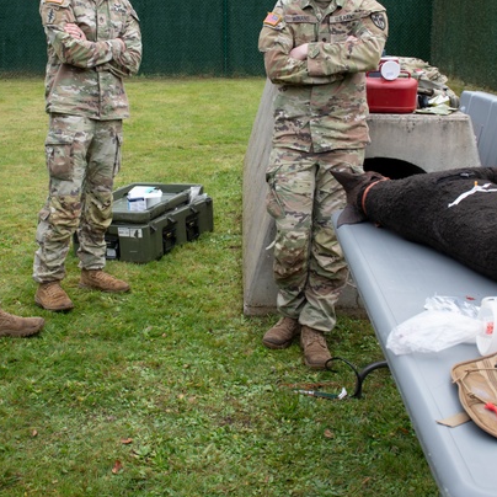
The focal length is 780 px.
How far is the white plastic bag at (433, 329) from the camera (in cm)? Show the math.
Edge pixels: (388, 334), (479, 328)
True size ≈ 27.7 cm
Size in the image = √((479 − 388)² + (334 − 328)²) = 91 px
Depth = focal length × true size / size in the image = 780 × 27.7 / 91 = 237.4 cm
